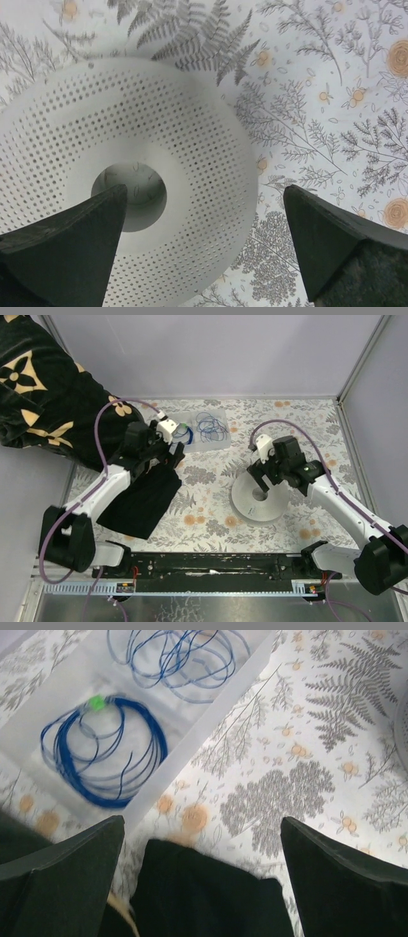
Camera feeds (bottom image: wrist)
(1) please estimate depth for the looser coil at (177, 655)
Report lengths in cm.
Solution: ~36.0 cm
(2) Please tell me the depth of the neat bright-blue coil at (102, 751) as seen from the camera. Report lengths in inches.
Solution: ~13.1 in
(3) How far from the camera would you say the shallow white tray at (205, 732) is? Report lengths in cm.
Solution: ~31.1 cm
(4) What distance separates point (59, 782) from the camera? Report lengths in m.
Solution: ~0.331 m
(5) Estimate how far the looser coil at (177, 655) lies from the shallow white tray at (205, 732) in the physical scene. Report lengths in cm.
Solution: ~12.6 cm
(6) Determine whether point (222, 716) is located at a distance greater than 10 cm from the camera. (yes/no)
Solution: yes
